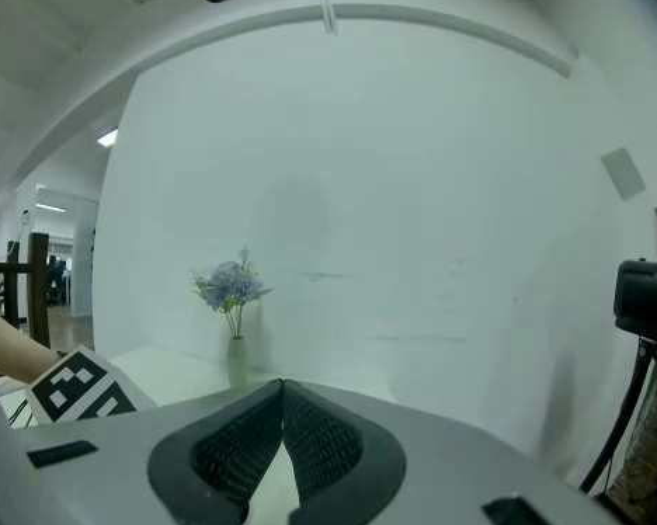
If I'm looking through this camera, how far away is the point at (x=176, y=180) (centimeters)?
57.4 centimeters.
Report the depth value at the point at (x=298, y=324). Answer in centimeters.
53.0 centimeters.
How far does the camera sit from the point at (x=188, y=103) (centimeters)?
60.0 centimeters.
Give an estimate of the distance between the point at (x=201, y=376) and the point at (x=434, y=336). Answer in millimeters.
618 millimeters.
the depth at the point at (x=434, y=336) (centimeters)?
51.8 centimeters.
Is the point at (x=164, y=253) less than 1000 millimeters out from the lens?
Yes.
